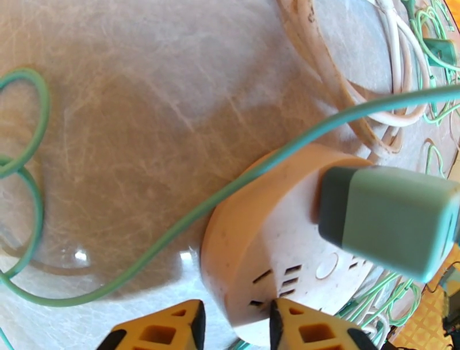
1. If the photo were cut along a vertical line running between the round white socket at (270, 253) and the green plug at (391, 221), which piece would hold the round white socket at (270, 253), the right or left one?
left
2. For someone opposite the camera, to bring the green plug at (391, 221) closer to the round white socket at (270, 253), should I say move it to your right or left?
right
